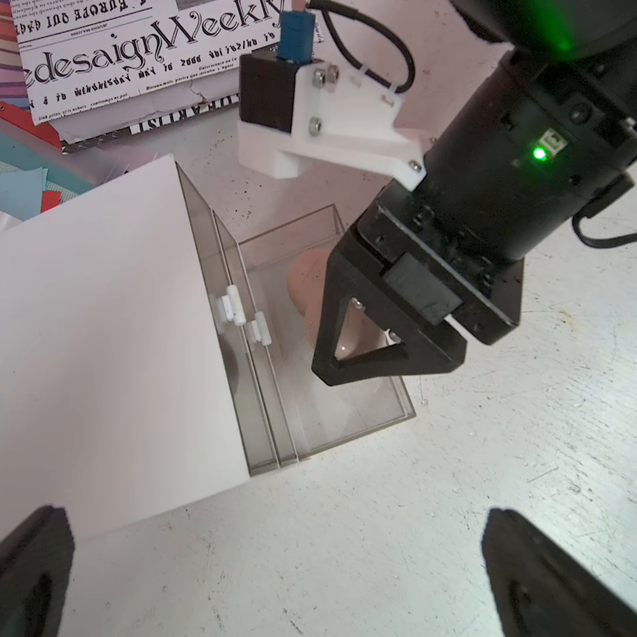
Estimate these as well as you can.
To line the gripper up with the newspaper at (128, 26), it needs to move 143 mm to the left.
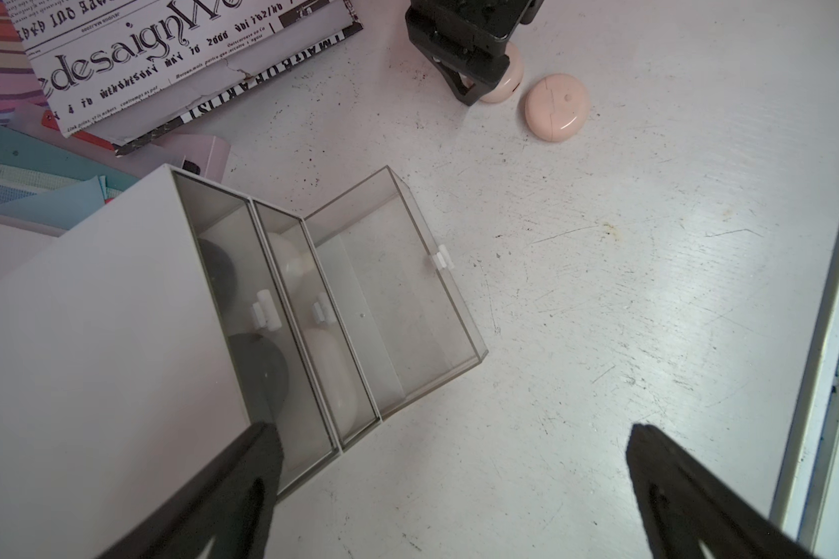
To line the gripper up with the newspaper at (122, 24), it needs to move 284 mm to the left.
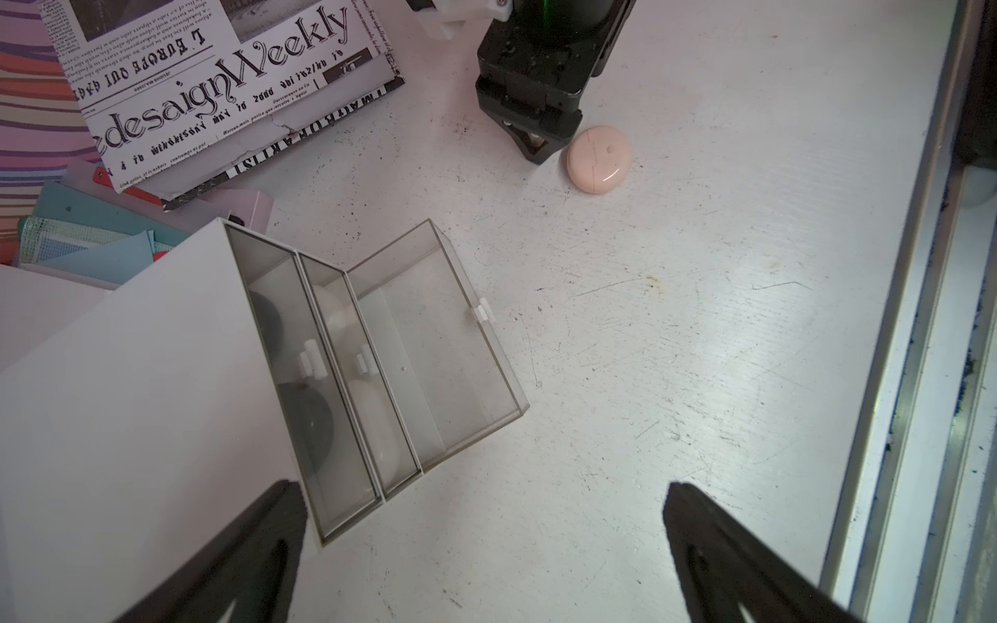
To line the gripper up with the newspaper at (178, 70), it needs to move 272 mm to the left.
